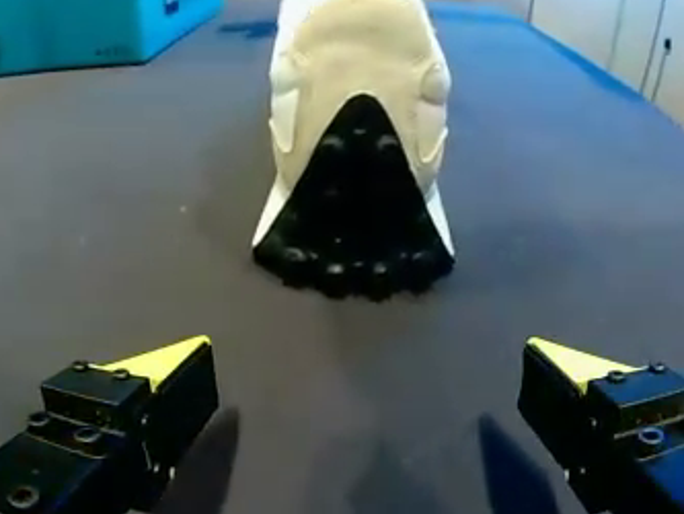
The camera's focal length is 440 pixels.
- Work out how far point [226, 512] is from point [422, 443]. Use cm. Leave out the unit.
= 6.8
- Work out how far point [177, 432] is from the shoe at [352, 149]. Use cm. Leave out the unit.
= 10.5
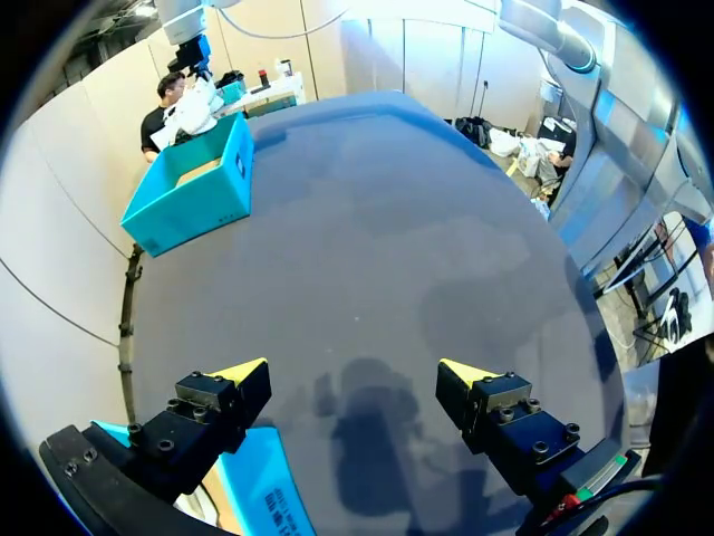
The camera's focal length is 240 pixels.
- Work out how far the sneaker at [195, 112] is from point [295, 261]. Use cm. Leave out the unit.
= 40.9
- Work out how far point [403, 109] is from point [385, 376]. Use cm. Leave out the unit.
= 86.1
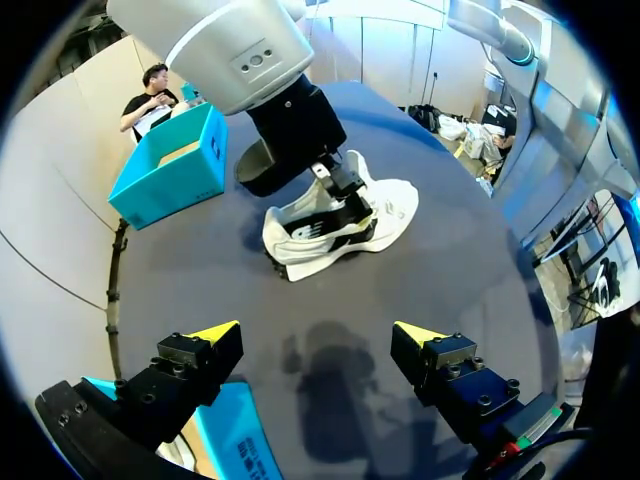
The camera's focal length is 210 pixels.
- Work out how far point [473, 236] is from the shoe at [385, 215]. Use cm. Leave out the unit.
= 22.3
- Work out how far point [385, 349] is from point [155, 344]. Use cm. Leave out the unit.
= 41.9
